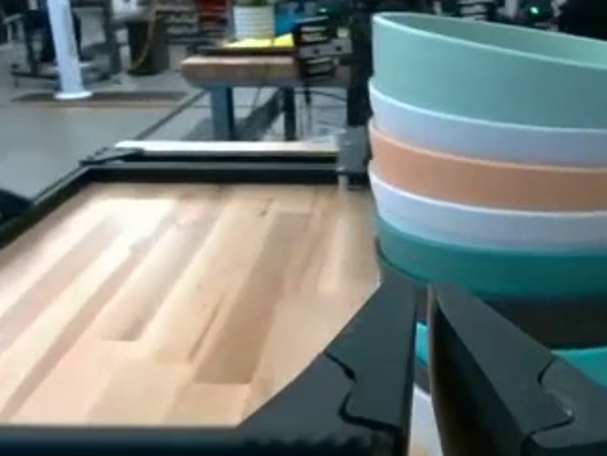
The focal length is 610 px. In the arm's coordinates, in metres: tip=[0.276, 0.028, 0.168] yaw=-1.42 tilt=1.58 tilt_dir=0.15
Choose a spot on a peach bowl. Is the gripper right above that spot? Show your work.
Peach bowl: at (540, 174)
Where the gripper would land: below the image
Error right in the image ~ 0.046 m
Error up in the image ~ 0.105 m
Image right, in the arm's axes = (cos(yaw), sin(yaw)) = (cos(-1.42), sin(-1.42)) = (0.150, -0.989)
Image up, in the arm's axes = (-sin(yaw), cos(yaw)) = (0.989, 0.150)
Move = error right * image right + error up * image up = 0.046 * (0.150, -0.989) + 0.105 * (0.989, 0.150) = (0.111, -0.030) m
Target = tip + move = (0.276, 0.028) + (0.111, -0.030) = (0.387, -0.002) m
Distance to move = sqrt(0.111**2 + (-0.030)**2) = 0.115 m
Lined up (within 0.02 m)? 0.115 >= 0.02, so no
